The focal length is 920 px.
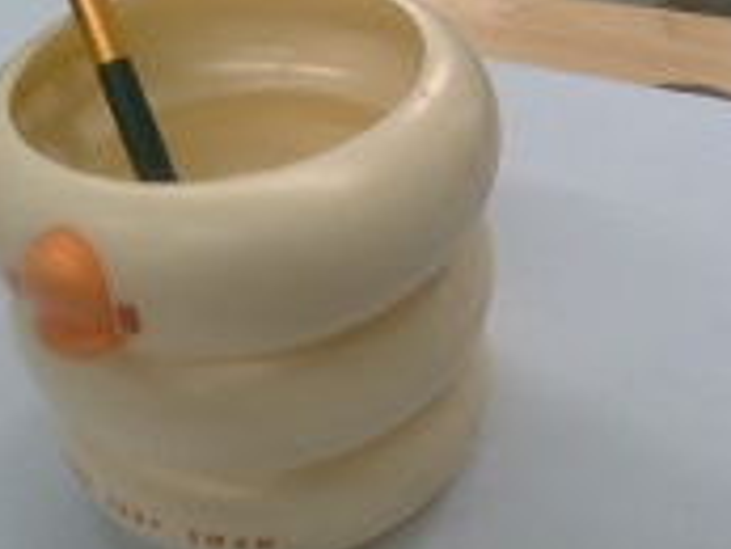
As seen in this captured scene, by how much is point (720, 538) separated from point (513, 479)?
4.4 cm

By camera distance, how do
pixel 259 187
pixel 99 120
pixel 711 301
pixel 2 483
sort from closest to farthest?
pixel 259 187 → pixel 99 120 → pixel 2 483 → pixel 711 301

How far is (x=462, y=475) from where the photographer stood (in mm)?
216

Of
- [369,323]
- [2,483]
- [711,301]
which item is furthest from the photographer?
[711,301]

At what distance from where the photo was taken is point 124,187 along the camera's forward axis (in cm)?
14.0

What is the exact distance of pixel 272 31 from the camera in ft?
0.64

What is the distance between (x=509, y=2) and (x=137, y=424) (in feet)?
1.07

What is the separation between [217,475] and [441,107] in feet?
0.27

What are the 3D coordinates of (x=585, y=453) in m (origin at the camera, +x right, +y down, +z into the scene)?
(0.051, 0.041, 0.219)

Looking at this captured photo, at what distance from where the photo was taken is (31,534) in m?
0.21

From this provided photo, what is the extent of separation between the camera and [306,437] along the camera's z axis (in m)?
0.17

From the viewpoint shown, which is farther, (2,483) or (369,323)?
(2,483)

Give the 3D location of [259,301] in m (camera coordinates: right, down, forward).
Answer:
(-0.017, 0.004, 0.143)

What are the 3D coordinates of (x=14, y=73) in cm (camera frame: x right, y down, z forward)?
(-6.7, -3.8, 16.9)

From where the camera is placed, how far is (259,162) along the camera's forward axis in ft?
0.67

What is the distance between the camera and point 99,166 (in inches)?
7.54

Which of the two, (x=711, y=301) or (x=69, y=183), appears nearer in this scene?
(x=69, y=183)

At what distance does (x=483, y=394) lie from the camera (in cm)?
21.1

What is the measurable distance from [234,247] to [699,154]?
8.26 inches

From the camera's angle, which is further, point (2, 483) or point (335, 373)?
point (2, 483)

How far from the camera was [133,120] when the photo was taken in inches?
6.71

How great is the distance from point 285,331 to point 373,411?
3.1cm

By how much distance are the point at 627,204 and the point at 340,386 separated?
15.4 cm
